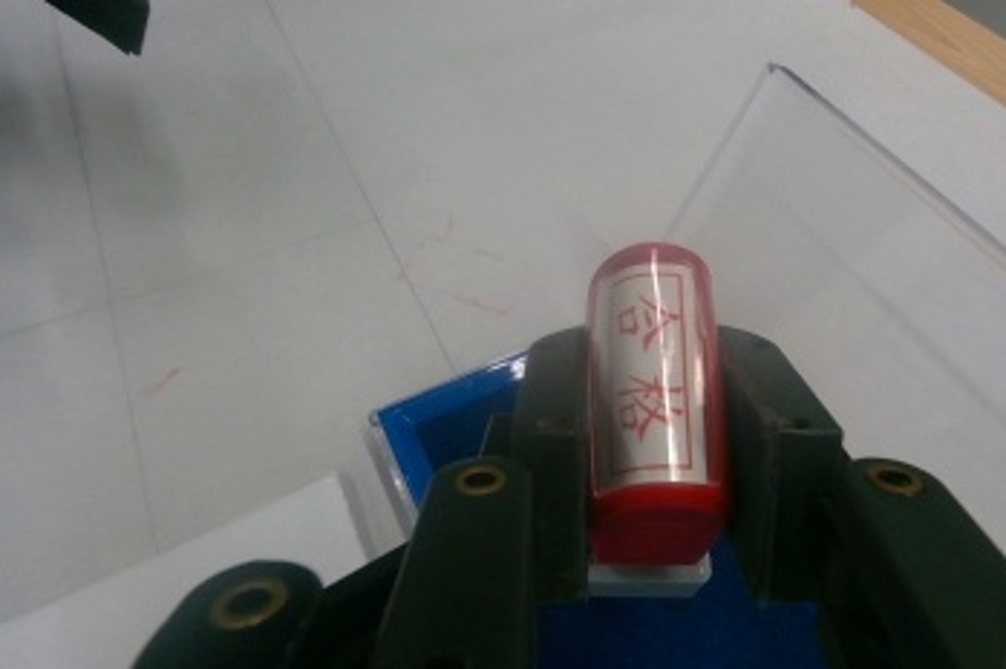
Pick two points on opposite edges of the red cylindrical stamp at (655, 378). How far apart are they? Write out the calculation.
Real size ≈ 5.1 cm
Edges: (651, 243), (661, 566)
Apparent size = sqrt((661 - 651)^2 + (566 - 243)^2) = 323 px
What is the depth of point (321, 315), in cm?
21.2
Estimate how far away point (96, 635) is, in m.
0.150
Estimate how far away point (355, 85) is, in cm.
28.5
